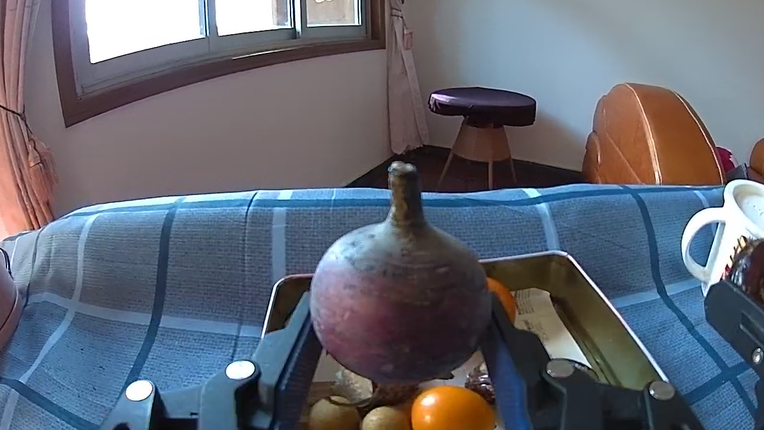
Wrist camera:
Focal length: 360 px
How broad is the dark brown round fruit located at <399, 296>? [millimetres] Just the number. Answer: 46
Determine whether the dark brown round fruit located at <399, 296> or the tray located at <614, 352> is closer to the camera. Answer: dark brown round fruit
